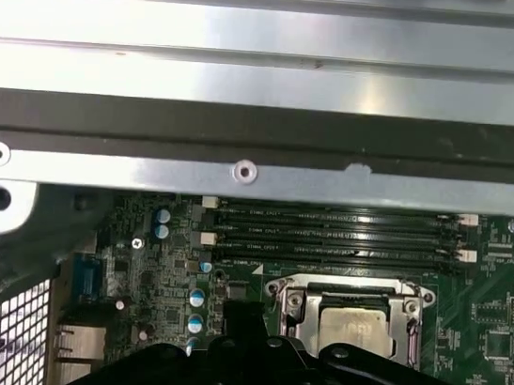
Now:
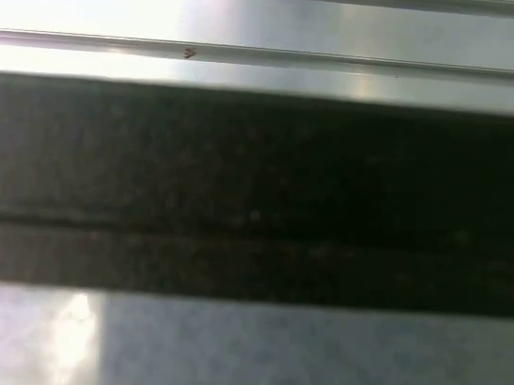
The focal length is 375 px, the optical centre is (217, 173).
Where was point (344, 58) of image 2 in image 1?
[446, 69]
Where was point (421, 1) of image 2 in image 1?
[508, 20]
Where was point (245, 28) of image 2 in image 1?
[367, 45]
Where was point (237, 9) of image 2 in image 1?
[360, 30]
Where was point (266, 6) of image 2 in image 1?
[383, 26]
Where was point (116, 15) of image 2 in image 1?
[263, 35]
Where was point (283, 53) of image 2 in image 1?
[398, 65]
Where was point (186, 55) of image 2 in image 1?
[317, 67]
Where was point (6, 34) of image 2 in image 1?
[173, 51]
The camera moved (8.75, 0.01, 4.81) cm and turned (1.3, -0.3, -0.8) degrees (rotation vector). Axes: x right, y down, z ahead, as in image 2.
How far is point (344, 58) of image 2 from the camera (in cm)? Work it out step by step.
Same point in image 1: (446, 69)
Lens distortion: small
Without the rotation = (446, 69) rotated by (-1.3, 0.3, 0.8) degrees = (449, 81)
Disparity in x = 449 - 344 = 105 px
Pixels from centre = 449 - 217 = 232 px
Depth = (focal length * move right - pixels from centre * move ahead) / disparity = (375 * 8.75 - 232 * 4.81) / 105 = (3281.25 - 1115.92) / 105 = 2165.33 / 105 = 20.6 cm
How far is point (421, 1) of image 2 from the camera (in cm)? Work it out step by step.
Same point in image 1: (508, 20)
Lens distortion: small
Without the rotation = (508, 20) rotated by (-1.3, 0.3, 0.8) degrees = (511, 33)
Disparity in x = 511 - 421 = 90 px
Pixels from centre = 511 - 217 = 294 px
Depth = (focal length * move right - pixels from centre * move ahead) / disparity = (375 * 8.75 - 294 * 4.81) / 90 = (3281.25 - 1414.14) / 90 = 1867.11 / 90 = 20.7 cm
